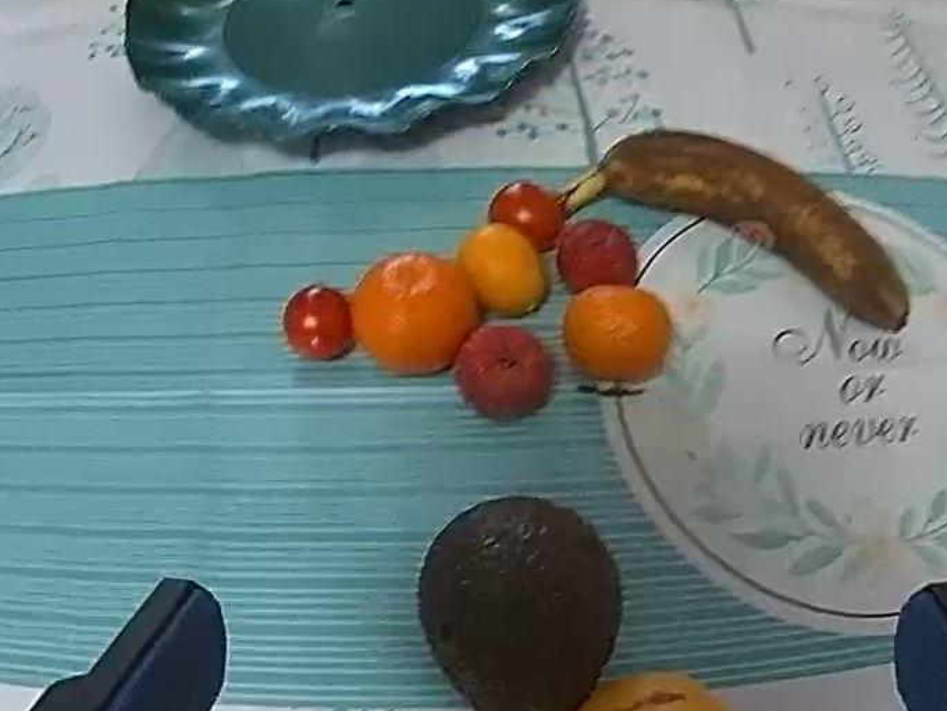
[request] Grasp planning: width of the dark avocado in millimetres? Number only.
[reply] 59
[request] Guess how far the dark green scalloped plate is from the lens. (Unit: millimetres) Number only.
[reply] 429
